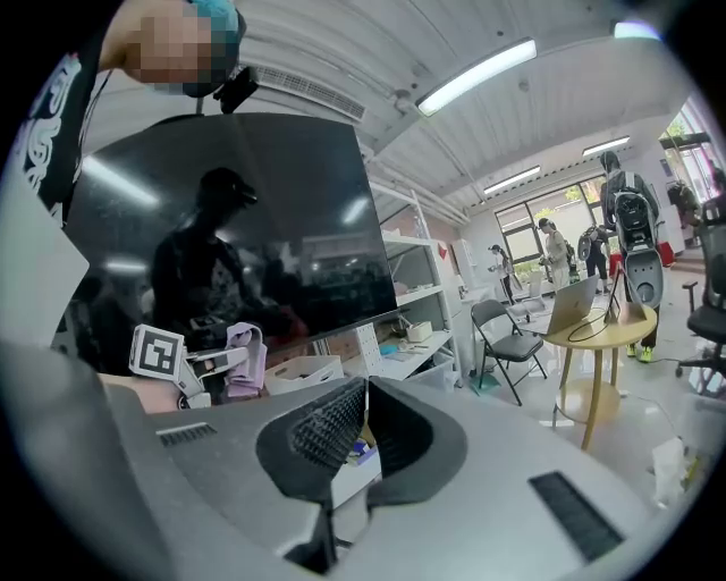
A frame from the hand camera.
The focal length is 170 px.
(1) For this image, determine the depth of point [513, 350]. Give it in cm.
Solution: 110.5
(2) How far from the camera would you say the TV screen at pixel [226, 215] is (cm)? If something is missing from the image, reply "none".
Solution: 30.9
(3) Compare the depth of point [255, 369] and point [406, 149]; which is closer to the camera?
Solution: point [255, 369]
(4) Compared with the cloth at pixel [248, 364], is point [289, 319] farther from the camera? (yes/no)
If something is missing from the image, reply "none".
Solution: Yes
